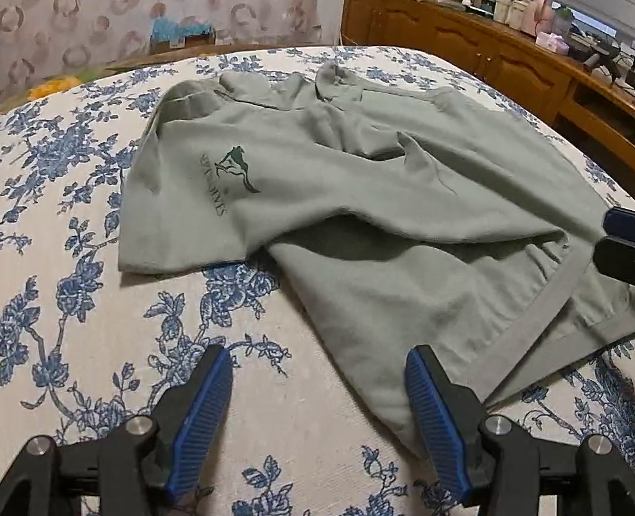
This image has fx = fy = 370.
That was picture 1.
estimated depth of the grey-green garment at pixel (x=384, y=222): 6 inches
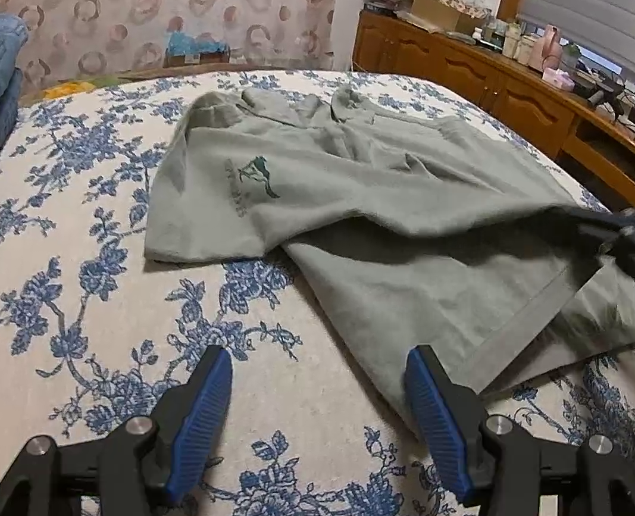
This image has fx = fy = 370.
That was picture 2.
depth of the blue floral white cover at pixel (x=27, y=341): 5 inches
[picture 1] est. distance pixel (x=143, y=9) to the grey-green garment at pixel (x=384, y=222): 80 inches
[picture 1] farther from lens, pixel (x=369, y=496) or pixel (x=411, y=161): pixel (x=411, y=161)
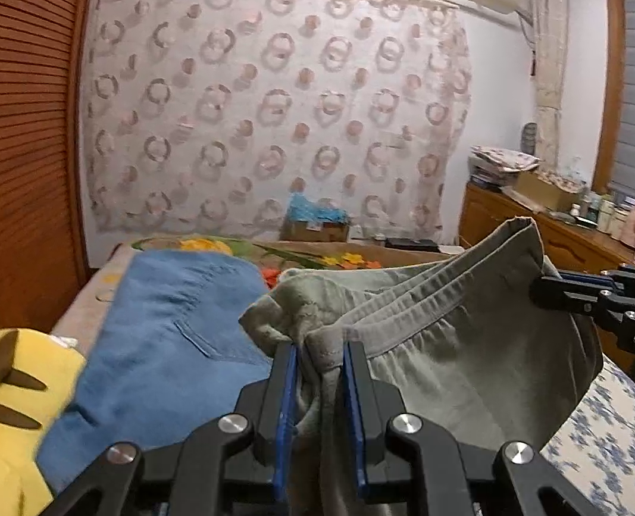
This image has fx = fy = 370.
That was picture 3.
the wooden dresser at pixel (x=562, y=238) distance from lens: 58 inches
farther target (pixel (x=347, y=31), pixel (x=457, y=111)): pixel (x=457, y=111)
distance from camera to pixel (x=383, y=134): 80 inches
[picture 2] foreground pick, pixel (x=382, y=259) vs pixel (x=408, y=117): pixel (x=382, y=259)
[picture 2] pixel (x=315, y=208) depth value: 7 inches
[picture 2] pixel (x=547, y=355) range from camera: 6 inches
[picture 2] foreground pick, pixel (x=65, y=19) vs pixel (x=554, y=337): pixel (x=554, y=337)
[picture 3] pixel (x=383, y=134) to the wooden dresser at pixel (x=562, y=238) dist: 45 inches
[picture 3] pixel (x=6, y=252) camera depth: 24 inches
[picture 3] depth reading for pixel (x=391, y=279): 7 inches
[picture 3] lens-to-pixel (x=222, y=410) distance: 8 inches
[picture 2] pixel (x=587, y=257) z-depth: 6 inches
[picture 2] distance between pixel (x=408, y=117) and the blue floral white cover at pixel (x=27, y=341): 14 inches
